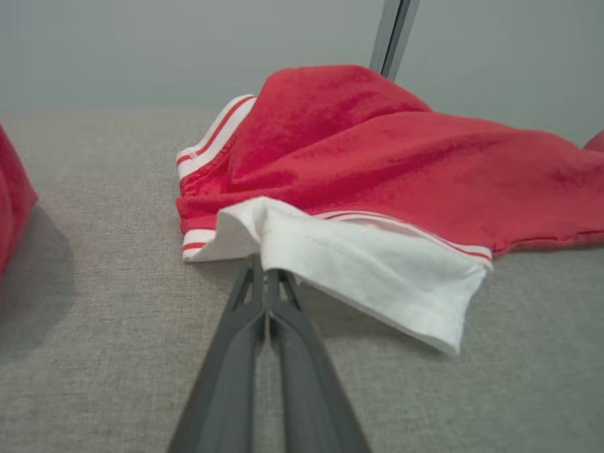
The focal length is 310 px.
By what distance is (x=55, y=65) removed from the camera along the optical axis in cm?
48.8

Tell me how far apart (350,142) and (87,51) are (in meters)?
0.56

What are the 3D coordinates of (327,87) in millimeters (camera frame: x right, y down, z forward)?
(15, -84, 189)

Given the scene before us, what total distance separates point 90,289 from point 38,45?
575mm

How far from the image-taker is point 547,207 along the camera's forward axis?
0.671ft

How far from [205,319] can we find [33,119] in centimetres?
30.8

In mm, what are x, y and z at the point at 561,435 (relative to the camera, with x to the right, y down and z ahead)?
(104, 83, 129)

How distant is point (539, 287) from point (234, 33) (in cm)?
55.2

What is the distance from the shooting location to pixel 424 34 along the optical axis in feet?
1.94

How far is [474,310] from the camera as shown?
0.16 m

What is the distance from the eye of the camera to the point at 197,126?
287mm

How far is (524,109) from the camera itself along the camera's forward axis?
73.3cm

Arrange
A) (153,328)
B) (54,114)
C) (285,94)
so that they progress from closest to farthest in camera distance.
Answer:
(153,328) < (285,94) < (54,114)

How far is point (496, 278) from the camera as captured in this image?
0.18m

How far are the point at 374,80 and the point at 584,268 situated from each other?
0.17 metres

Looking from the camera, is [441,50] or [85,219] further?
[441,50]

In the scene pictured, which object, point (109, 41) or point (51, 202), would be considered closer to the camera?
point (51, 202)

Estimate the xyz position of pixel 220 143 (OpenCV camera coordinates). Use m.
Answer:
(-0.052, -0.052, 0.192)

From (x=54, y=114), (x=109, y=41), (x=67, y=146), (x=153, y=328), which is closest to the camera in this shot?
(x=153, y=328)

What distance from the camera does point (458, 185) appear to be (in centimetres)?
19.0

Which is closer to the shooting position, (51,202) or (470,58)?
(51,202)

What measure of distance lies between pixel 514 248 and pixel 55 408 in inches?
9.59

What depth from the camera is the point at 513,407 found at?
0.439 ft
